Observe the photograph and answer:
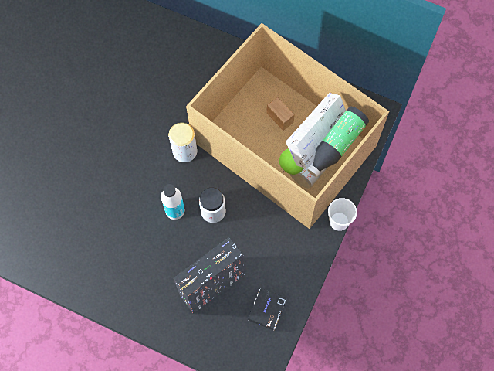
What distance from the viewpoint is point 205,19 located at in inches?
99.50

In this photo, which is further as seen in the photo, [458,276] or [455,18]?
[455,18]

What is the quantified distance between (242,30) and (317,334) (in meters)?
1.05

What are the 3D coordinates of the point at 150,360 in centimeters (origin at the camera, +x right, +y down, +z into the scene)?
(-32.6, 58.8, 275.9)

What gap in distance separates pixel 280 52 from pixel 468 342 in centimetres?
126.3

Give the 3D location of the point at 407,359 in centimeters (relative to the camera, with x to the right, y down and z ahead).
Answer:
(53.8, 58.4, 275.5)

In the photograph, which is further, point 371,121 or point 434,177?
point 434,177

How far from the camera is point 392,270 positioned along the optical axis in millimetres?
2858

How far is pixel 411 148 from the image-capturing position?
301.4 cm

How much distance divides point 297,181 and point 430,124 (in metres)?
1.06

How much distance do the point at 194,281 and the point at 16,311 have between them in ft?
3.81

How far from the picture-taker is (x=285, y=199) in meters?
2.08

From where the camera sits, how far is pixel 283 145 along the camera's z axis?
7.291 feet

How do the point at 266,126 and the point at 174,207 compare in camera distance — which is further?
the point at 266,126

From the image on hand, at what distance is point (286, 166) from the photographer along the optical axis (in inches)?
81.60

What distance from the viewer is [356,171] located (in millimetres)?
2199

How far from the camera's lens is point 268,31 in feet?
6.88
